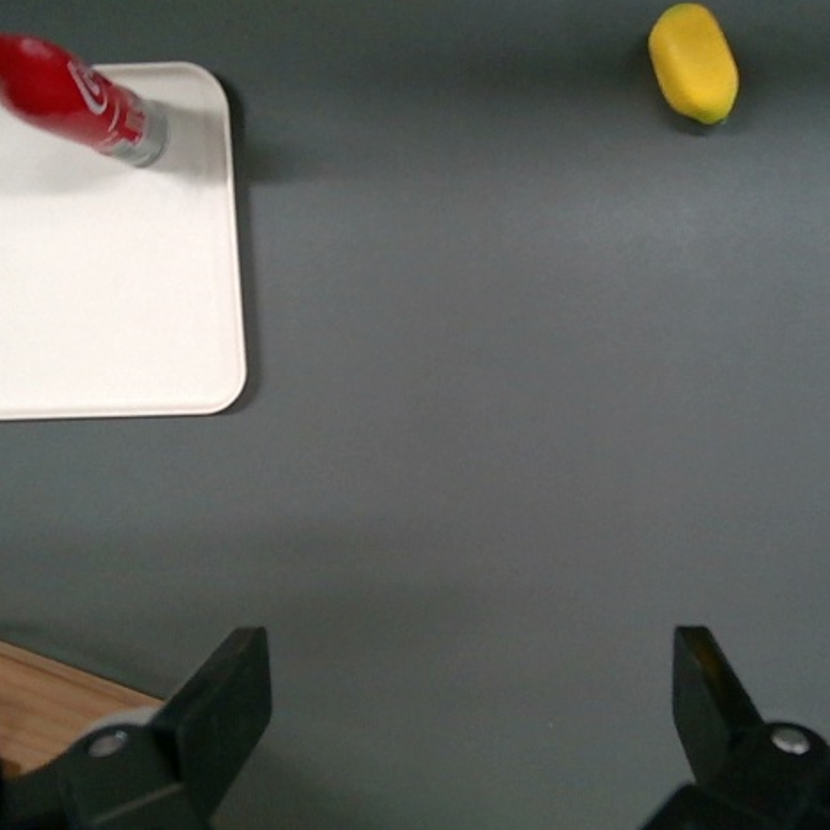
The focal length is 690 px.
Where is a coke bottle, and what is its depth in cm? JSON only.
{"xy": [47, 91], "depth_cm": 40.8}
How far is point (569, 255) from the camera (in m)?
0.536
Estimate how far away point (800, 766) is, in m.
0.088
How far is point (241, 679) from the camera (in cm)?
12.8
